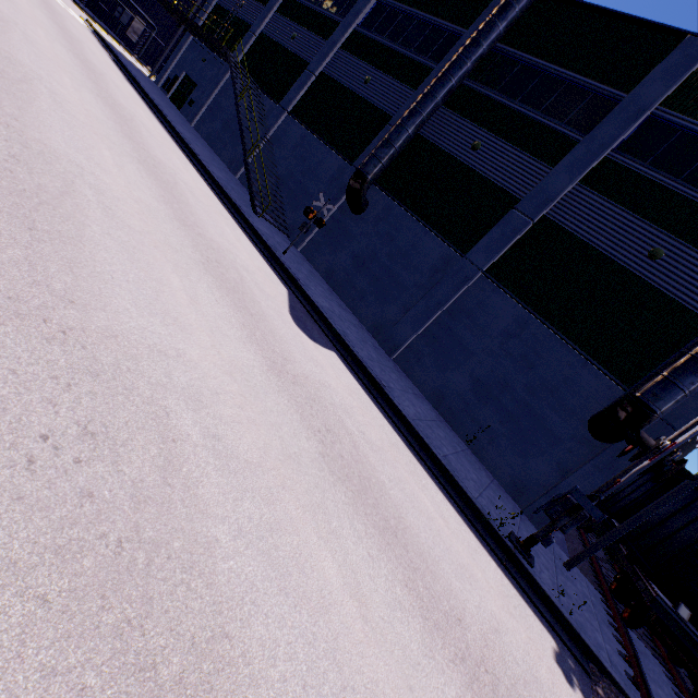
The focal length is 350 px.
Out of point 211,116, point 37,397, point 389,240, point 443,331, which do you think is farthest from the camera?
point 211,116

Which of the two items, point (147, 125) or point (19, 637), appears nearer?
point (19, 637)

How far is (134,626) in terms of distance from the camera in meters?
2.16

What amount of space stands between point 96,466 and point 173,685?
1558mm

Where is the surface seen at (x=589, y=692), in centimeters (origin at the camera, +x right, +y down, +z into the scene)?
(417, 594, 605)

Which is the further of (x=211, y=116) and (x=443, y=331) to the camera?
(x=211, y=116)

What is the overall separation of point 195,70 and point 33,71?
937 inches

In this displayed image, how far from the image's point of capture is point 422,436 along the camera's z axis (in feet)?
30.0

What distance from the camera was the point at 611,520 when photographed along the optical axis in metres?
15.0

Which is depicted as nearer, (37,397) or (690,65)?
(37,397)

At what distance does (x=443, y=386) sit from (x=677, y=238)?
872 cm

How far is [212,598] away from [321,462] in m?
2.60

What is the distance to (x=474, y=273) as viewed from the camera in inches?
535

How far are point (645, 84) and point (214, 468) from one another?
17.8 m

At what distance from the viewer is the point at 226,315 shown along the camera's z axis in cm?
648

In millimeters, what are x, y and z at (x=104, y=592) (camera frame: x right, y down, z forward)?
(-1521, 1514, 2168)

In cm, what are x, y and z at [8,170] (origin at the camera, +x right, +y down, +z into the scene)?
(-465, -243, 476)

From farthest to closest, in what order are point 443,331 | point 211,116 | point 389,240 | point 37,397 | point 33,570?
point 211,116, point 389,240, point 443,331, point 37,397, point 33,570

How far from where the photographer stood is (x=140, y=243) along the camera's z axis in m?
6.06

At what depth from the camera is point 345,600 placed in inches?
139

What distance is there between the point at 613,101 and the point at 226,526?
58.7 ft

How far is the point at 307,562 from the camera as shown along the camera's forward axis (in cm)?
354

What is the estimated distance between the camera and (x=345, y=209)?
1748 centimetres
